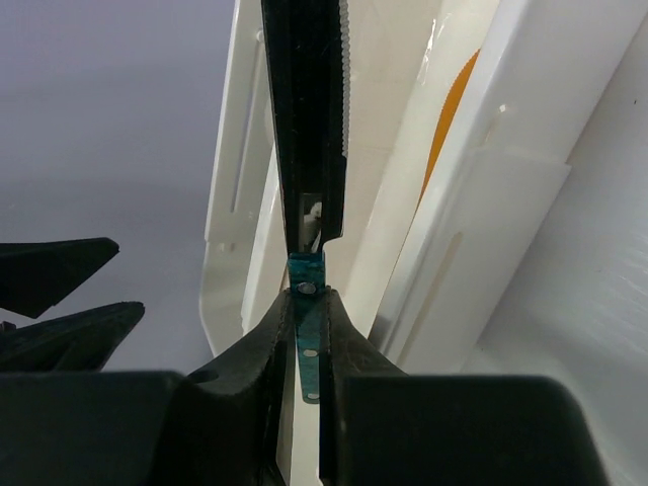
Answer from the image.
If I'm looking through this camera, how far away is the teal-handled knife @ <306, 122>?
9.5 centimeters
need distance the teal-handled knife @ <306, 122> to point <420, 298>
6.0 centimeters
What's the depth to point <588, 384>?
12.6 centimeters
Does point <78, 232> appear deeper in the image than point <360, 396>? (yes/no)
Yes
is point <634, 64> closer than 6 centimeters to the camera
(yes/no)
No
